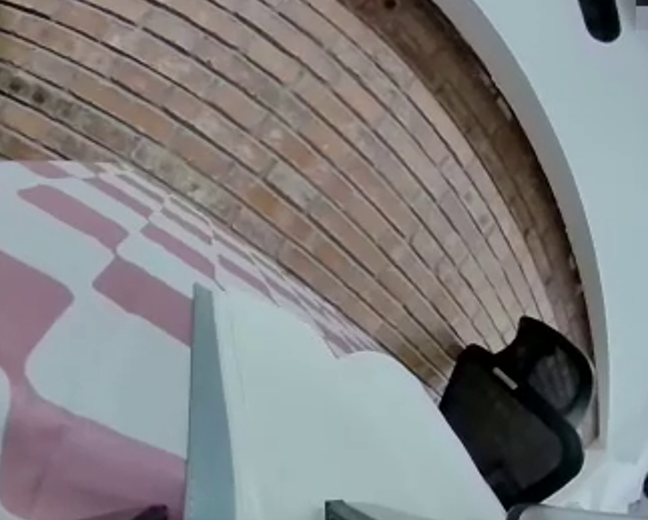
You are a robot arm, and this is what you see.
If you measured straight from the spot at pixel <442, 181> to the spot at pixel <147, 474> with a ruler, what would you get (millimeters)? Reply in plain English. Measured point to point, the spot at pixel <442, 181> and the spot at pixel <147, 474> are 831 mm apart.
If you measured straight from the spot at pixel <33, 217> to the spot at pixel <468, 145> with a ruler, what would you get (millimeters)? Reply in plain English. Measured point to point, the spot at pixel <33, 217> and the spot at pixel <468, 145> are 863 mm apart.
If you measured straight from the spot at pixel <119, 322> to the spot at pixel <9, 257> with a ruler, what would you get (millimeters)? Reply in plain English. Measured point to point, the spot at pixel <119, 322> and the spot at pixel <9, 257> are 60 mm apart.
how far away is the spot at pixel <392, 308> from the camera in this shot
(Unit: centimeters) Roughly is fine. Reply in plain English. The depth of the spot at pixel <392, 308> is 83 cm.
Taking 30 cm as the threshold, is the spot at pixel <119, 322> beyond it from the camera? no
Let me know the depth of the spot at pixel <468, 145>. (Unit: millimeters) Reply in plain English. The camera sees the spot at pixel <468, 145> at a depth of 774 mm.
